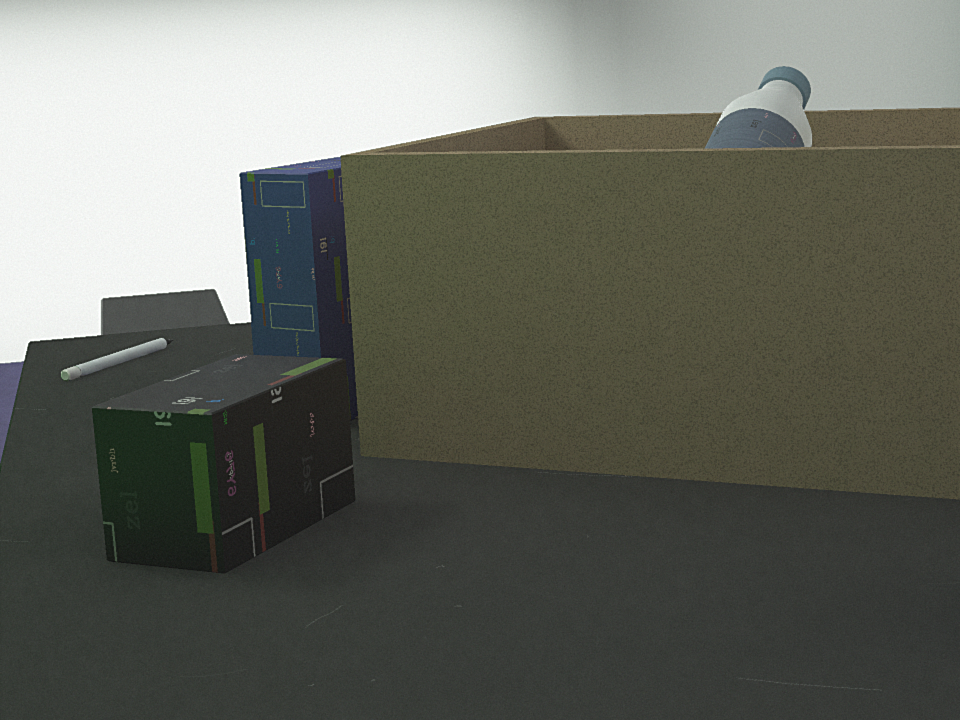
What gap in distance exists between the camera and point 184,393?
2.752ft

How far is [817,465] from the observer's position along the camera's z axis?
0.891 meters

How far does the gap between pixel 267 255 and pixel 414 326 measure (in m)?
0.143

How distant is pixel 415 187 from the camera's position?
0.959 m

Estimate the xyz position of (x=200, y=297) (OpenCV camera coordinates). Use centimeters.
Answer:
(-47.7, -10.7, 304.1)

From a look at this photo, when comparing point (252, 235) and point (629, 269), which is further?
point (252, 235)

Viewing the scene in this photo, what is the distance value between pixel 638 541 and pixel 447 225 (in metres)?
0.223

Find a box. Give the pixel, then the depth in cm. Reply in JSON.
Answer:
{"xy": [223, 461], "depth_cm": 80.4}

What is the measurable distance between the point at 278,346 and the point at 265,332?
0.013m

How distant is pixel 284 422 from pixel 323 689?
20.9 centimetres

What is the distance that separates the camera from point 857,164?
852 millimetres

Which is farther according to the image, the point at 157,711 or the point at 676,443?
the point at 676,443

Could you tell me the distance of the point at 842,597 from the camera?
0.735 m

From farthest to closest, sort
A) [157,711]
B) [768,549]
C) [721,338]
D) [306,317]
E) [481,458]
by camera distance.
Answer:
[306,317] → [481,458] → [721,338] → [768,549] → [157,711]

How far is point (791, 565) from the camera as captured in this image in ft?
2.555

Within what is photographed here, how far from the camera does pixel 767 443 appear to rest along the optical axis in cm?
90.0

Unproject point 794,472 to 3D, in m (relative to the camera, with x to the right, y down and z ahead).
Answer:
(0.158, 0.057, 0.897)

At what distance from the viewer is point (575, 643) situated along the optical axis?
69.9 centimetres
